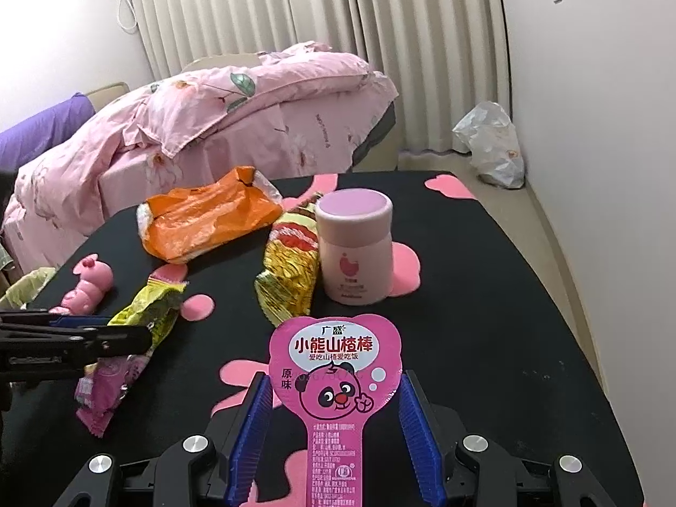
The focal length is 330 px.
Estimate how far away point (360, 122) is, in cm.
97.2
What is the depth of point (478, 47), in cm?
143.7
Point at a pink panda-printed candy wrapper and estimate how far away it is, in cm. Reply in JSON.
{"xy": [334, 369], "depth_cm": 11.9}
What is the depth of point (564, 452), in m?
0.12
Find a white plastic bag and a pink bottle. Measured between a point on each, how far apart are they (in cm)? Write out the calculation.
White plastic bag: at (487, 128), depth ≈ 137.1 cm
Pink bottle: at (355, 245), depth ≈ 20.3 cm
Gap in the image plane ≈ 110.0 cm
Depth gap = 137.1 - 20.3 = 116.8 cm
Straight-line distance = √(gap in the image plane² + depth gap²) = √(110.0² + 116.8²) = 160.4 cm
